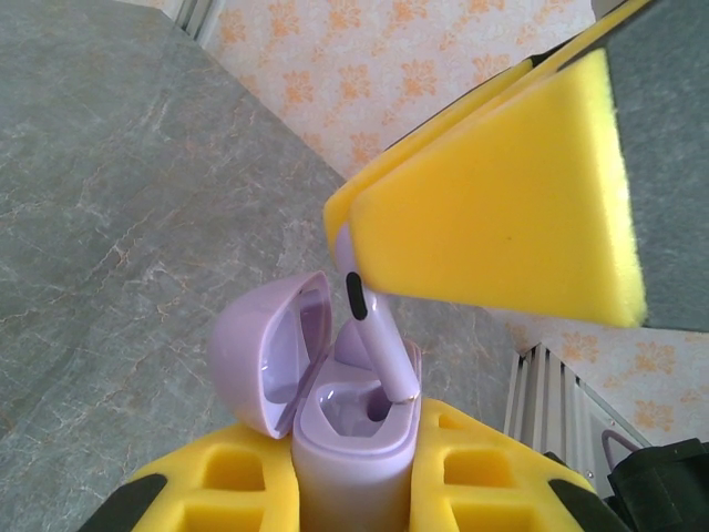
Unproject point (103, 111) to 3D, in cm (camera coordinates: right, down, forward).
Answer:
(-23.2, -14.7, 40.9)

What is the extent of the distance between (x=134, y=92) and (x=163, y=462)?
0.491 m

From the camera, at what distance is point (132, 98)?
450mm

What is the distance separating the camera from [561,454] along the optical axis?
48.2 cm

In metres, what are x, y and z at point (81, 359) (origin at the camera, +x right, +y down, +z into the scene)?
(-0.156, 0.054, 0.251)

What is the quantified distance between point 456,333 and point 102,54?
0.508 metres

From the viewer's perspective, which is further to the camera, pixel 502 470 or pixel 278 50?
pixel 278 50

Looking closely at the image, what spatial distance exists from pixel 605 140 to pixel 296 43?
675 millimetres

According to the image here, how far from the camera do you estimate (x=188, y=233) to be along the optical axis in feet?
1.216

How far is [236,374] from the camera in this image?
0.066 meters

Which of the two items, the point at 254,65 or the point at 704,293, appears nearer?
the point at 704,293

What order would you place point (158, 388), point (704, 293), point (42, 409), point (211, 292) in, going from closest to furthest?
1. point (704, 293)
2. point (42, 409)
3. point (158, 388)
4. point (211, 292)

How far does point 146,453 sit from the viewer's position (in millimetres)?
239

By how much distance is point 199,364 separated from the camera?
0.967 ft

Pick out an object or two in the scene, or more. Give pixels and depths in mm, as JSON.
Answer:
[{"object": "upright lilac charging case", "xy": [349, 449], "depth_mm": 63}, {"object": "earbud", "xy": [379, 338], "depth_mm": 72}]

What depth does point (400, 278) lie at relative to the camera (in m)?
0.066

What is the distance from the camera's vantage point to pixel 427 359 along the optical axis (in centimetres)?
45.3

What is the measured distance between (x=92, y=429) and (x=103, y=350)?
1.93 inches
